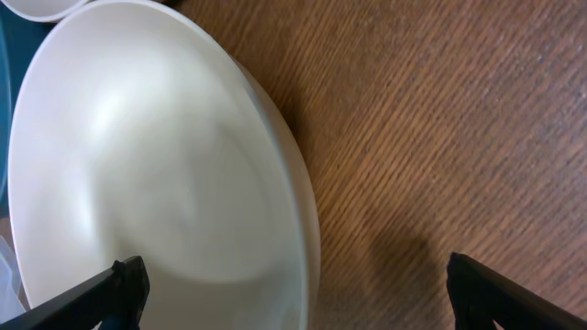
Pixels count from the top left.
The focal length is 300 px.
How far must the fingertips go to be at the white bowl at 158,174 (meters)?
0.124 metres
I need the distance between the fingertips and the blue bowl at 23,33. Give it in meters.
0.210 metres
